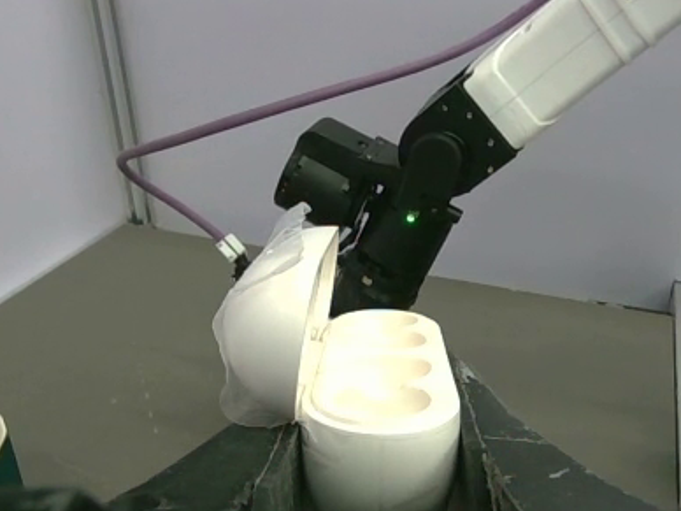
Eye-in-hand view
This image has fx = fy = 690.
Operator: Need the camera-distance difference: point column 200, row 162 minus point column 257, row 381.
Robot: 844 mm
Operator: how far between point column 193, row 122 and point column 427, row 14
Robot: 346 mm
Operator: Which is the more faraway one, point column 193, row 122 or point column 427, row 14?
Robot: Point column 193, row 122
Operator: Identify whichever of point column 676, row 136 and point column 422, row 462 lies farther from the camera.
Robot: Point column 676, row 136
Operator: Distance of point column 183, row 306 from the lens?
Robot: 762 mm
